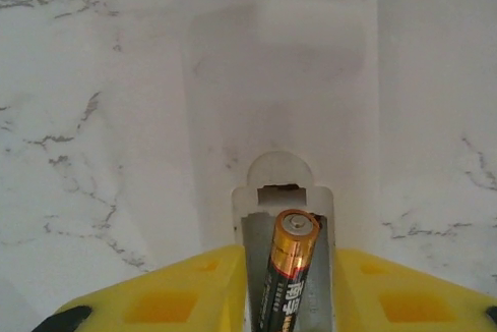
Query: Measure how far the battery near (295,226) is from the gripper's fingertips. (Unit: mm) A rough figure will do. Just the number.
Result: 9
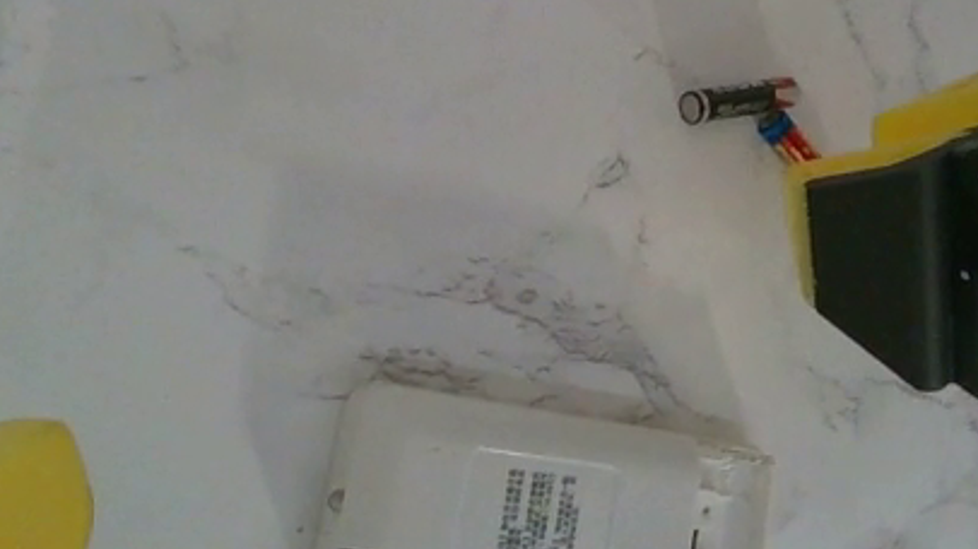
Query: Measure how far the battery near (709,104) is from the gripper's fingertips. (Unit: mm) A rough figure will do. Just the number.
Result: 193
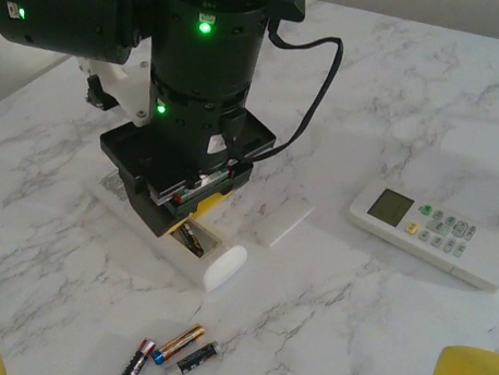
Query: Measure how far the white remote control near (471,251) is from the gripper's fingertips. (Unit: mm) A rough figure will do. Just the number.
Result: 311
